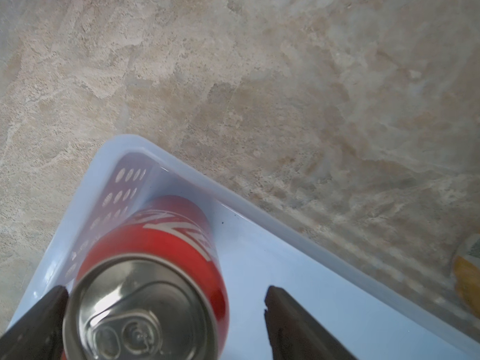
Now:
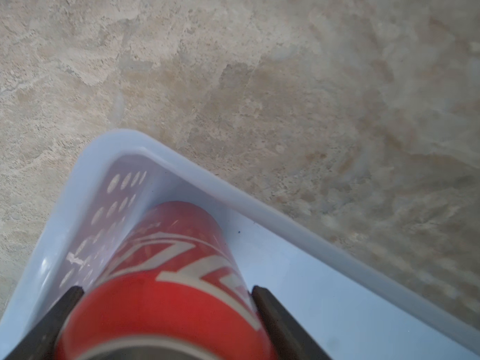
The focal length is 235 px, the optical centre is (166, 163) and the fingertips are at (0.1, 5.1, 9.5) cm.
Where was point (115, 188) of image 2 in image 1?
[121, 179]
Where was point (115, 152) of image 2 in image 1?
[121, 151]
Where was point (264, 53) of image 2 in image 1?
[244, 75]
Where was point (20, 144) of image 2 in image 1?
[40, 145]
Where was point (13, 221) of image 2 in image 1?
[32, 211]
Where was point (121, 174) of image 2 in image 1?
[126, 168]
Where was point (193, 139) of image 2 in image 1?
[185, 145]
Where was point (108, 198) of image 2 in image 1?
[116, 186]
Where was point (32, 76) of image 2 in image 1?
[52, 89]
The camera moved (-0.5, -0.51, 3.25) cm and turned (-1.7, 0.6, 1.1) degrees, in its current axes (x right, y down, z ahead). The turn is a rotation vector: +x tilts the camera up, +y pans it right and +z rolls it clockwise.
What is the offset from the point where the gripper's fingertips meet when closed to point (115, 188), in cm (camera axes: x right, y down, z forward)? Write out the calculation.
Match in image 1: (121, 179)
Lens distortion: small
Without the rotation = (121, 179) rotated by (1.7, -0.6, -1.1) degrees = (119, 173)
Disparity in y = 173 − 188 = -15 px
Pixels from centre = 173 − 163 = 10 px
Depth = (focal length × move down − pixels from centre × move ahead) ÷ disparity = (235 × (-0.51) − 10 × 3.25) ÷ (-15) = (-119.85 − 32.5) ÷ (-15) = -152.35 ÷ (-15) = 10.2 cm
Right of the camera = (x − centre x) × depth ÷ focal length = (115 − 166) × 10.2 ÷ 235 = -2.2 cm
Down from the camera = (y − centre y) × depth ÷ focal length = (188 − 163) × 10.2 ÷ 235 = 1.1 cm
From the fingertips = (right, down, depth) − fingertips = (-2.2, 1.1, 10.2) − (0.1, 5.1, 9.5) = (-2.3, -4.0, 0.7) cm
Would closing now pinch that exact spot? no
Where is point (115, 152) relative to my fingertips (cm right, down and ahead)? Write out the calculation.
Match in image 1: (121, 151)
Lens distortion: small
Without the rotation = (121, 151) rotated by (1.7, -0.6, -1.1) degrees = (118, 145)
Disparity in y = 145 − 152 = -7 px, too small to triangulate
Depth ≈ 8.4 cm
Right of the camera = (x − centre x) × depth ÷ focal length = (115 − 166) × 8.4 ÷ 235 = -1.8 cm
Down from the camera = (y − centre y) × depth ÷ focal length = (152 − 163) × 8.4 ÷ 235 = -0.4 cm
From the fingertips = (right, down, depth) − fingertips = (-1.8, -0.4, 8.4) − (0.1, 5.1, 9.5) = (-1.9, -5.5, -1.1) cm
Would closing now pinch that exact spot? no
